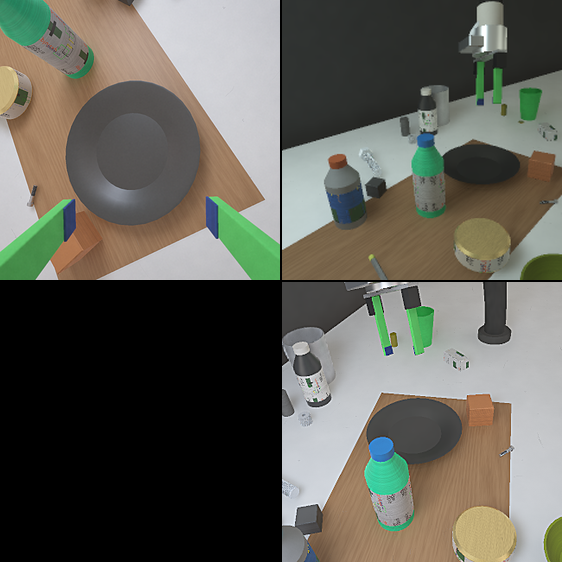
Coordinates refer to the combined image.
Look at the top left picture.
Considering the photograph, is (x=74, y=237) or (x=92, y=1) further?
(x=92, y=1)

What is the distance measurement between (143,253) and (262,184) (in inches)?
6.35

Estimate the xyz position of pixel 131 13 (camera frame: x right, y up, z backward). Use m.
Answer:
(-0.012, 0.191, -0.306)

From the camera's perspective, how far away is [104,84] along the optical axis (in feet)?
0.998

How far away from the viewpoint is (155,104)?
0.260m

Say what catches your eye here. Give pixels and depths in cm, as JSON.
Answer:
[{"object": "cube", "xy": [76, 243], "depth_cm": 23.2}, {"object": "can", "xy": [14, 93], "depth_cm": 31.7}, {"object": "bolt", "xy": [32, 196], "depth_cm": 31.1}, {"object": "bottle", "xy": [46, 36], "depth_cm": 23.4}, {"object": "plate", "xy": [132, 152], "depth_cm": 26.9}]

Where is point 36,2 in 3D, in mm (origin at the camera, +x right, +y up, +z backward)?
(-110, 146, -215)

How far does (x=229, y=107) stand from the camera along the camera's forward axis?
0.242m

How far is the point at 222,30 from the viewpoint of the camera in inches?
10.13

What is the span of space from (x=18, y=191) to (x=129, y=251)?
0.681 feet

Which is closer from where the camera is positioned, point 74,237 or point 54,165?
point 74,237

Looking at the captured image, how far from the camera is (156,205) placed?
23.8cm

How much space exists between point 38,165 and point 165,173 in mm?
207

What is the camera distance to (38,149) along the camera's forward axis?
0.328 metres

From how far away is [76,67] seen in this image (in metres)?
0.297

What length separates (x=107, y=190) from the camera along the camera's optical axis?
0.882 ft

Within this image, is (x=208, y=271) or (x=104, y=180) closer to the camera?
(x=208, y=271)

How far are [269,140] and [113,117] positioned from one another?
0.193 metres
